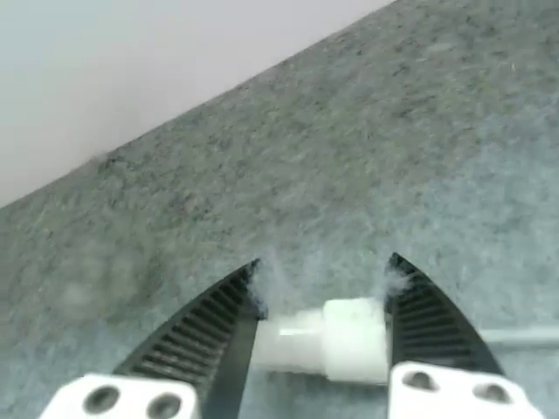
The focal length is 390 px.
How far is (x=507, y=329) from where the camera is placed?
4.23 inches

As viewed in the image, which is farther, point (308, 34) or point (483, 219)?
point (308, 34)

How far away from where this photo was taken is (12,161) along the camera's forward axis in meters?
0.214

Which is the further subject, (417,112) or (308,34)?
(308,34)

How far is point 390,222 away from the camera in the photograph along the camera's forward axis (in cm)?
13.4

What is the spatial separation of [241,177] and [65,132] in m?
0.110

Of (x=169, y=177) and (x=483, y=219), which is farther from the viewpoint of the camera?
(x=169, y=177)

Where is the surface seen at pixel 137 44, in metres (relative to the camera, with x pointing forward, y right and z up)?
(0.189, -0.068, 0.079)

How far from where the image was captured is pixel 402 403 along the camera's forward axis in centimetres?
6.9

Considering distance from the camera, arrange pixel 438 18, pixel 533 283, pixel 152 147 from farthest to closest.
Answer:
pixel 152 147, pixel 438 18, pixel 533 283

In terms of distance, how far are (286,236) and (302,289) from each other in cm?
2.1

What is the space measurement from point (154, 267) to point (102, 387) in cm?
8.5

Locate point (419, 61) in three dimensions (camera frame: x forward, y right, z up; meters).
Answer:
(0.166, 0.059, 0.062)

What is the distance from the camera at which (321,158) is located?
158 millimetres

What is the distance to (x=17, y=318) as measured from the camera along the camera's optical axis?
16.8cm

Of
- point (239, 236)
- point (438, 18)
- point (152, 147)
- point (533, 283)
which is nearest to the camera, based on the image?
point (533, 283)

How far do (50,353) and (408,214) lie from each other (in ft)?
0.474

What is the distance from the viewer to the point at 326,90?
0.575 ft

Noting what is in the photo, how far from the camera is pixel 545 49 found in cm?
14.9

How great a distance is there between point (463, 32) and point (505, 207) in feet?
0.278

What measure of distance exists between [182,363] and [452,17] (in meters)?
0.174

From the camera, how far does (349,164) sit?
15.2cm

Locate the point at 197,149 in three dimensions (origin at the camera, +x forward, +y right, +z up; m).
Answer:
(0.184, -0.038, 0.028)
